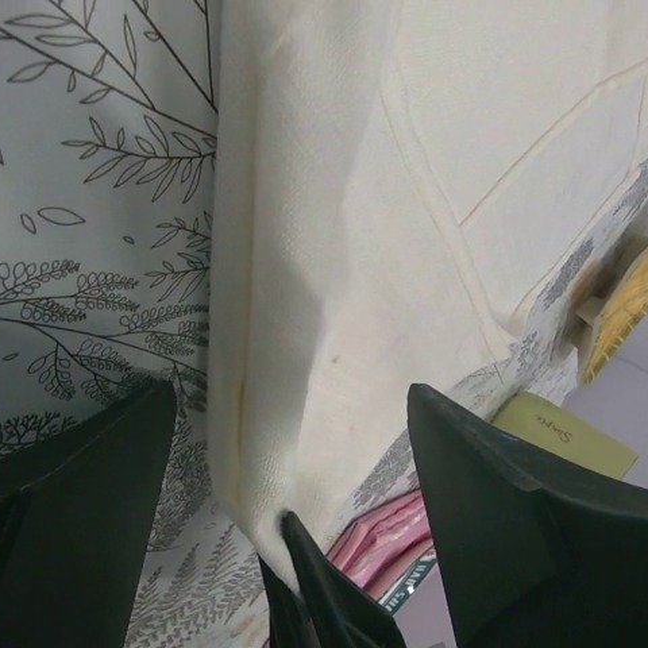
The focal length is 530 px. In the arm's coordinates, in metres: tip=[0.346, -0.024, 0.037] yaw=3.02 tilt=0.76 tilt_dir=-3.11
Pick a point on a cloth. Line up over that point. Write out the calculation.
Cloth: pixel (370, 277)
Where the gripper would land: (275, 383)
Offset right in the image: about 0.060 m
Offset up in the image: about -0.003 m
Image right, in the arm's axes = (cos(yaw), sin(yaw)) = (cos(3.02), sin(3.02)) = (-0.993, 0.121)
Image up, in the arm's axes = (-sin(yaw), cos(yaw)) = (-0.121, -0.993)
Move = offset right * image right + offset up * image up = 0.060 * (-0.993, 0.121) + (-0.003) * (-0.121, -0.993) = (-0.059, 0.010) m
Target = tip + move = (0.346, -0.024) + (-0.059, 0.010) = (0.287, -0.014) m
Distance to move = sqrt((-0.059)^2 + 0.010^2) = 0.060 m
Lined up before the move (within 0.02 m)? 0.060 >= 0.02, so no
